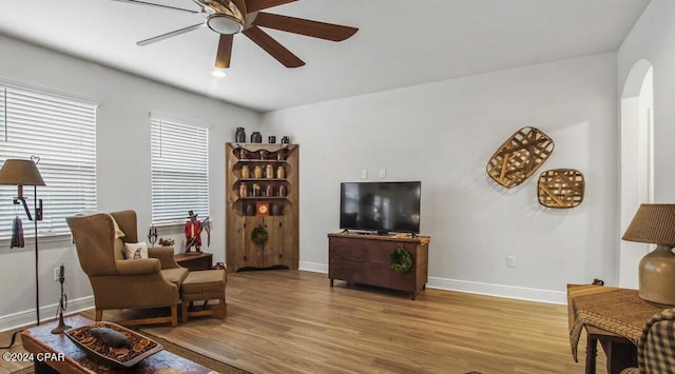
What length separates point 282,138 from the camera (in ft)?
17.6

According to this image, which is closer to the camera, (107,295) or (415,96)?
(107,295)

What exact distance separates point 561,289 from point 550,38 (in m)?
2.58

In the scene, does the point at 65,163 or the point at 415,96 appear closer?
the point at 65,163

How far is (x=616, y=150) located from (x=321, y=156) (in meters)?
3.59

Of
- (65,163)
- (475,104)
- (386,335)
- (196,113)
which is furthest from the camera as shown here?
(196,113)

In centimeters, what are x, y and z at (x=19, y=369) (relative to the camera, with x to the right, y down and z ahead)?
(-224, 128, 223)

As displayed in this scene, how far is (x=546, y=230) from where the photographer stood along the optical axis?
138 inches

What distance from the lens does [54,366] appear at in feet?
5.19

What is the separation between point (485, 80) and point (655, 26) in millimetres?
1642

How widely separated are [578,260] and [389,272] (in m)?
1.99

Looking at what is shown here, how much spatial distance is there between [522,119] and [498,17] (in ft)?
4.79

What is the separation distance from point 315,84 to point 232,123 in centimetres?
177

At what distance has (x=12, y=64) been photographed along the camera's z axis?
116 inches

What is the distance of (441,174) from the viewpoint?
408 centimetres

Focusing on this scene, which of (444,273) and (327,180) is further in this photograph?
(327,180)

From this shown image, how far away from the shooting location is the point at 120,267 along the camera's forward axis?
2764mm

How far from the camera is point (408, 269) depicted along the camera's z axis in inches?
142

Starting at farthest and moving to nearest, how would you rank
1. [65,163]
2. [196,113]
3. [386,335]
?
[196,113], [65,163], [386,335]

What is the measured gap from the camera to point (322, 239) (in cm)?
499

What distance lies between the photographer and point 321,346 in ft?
8.32

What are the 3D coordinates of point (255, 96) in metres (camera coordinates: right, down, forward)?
(-1.22, -1.35, 4.73)

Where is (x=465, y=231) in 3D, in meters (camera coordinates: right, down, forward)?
(1.58, 0.55, 3.92)
